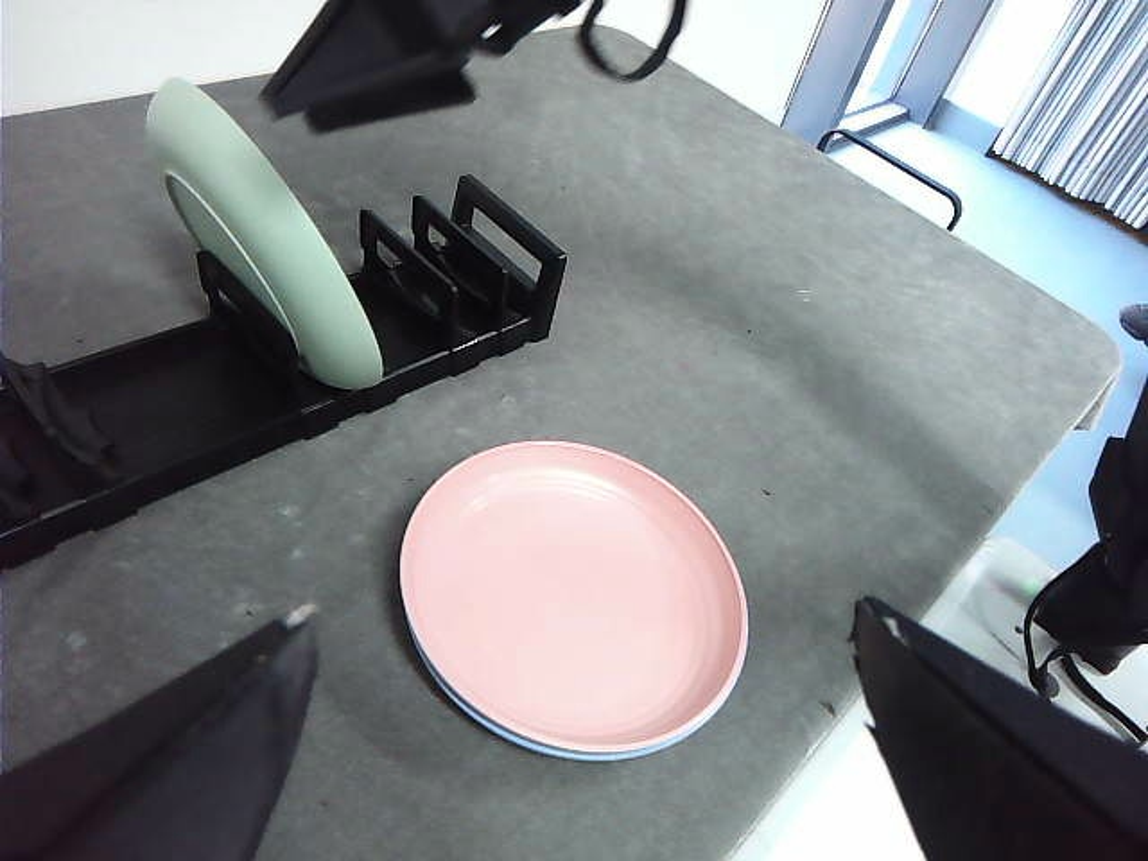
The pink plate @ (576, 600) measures 7.9 inches across.
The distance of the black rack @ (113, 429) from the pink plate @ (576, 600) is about 11.7 inches.
